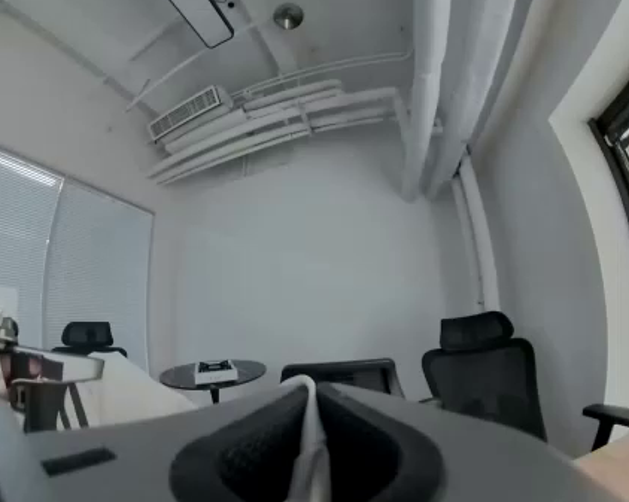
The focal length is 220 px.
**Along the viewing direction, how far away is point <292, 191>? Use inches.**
The depth is 88.9 inches.

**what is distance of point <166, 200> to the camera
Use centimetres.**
Roughly 259.1 centimetres.

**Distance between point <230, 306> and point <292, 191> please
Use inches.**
Looks like 52.4 inches.

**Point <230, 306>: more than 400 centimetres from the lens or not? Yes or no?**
No

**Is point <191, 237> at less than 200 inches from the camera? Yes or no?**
Yes

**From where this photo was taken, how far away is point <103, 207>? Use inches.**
Depth: 71.5 inches.

